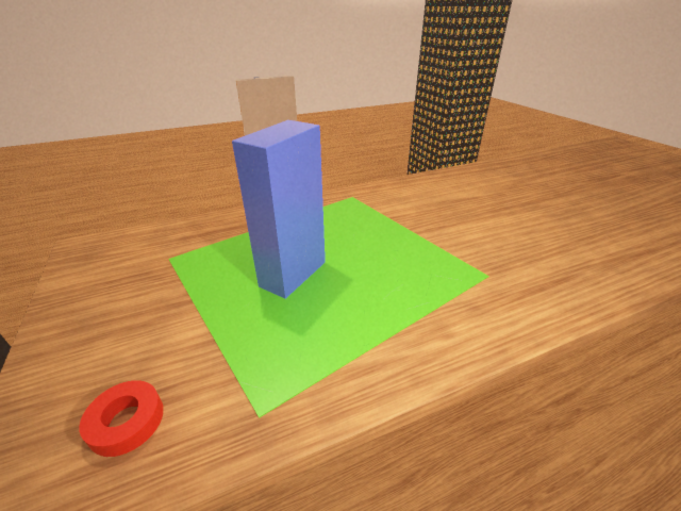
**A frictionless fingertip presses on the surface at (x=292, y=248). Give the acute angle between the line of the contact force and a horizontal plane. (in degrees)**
0

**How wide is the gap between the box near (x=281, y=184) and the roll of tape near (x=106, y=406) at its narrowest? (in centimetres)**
18.4

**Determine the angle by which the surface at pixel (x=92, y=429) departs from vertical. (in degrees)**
90

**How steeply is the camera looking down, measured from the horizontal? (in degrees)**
35

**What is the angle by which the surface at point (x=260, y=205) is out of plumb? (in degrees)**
0

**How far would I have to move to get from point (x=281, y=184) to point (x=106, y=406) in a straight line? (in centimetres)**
28.1

